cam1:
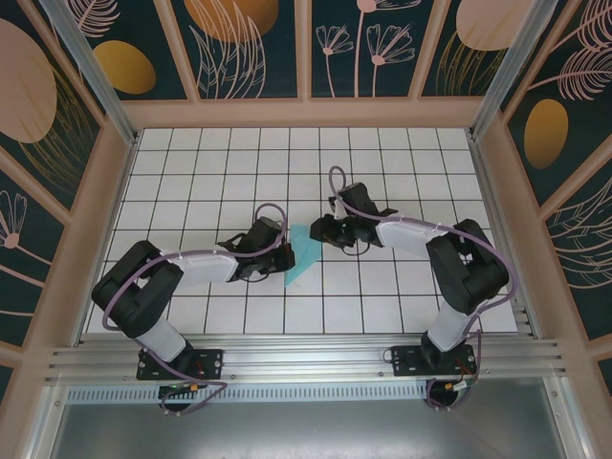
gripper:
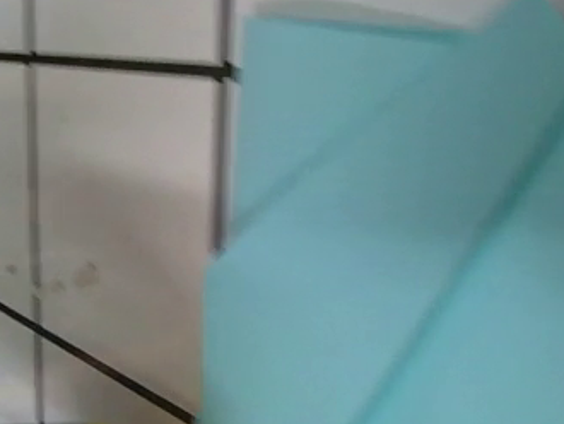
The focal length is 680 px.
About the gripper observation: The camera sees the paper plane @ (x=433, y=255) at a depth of 5.3 inches.
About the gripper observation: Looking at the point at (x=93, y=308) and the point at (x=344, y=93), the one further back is the point at (x=93, y=308).
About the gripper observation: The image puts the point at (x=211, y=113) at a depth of 6.9 inches.
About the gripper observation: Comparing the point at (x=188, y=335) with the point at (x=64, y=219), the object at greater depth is the point at (x=64, y=219).
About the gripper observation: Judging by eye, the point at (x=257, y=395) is 6.8 inches from the camera.
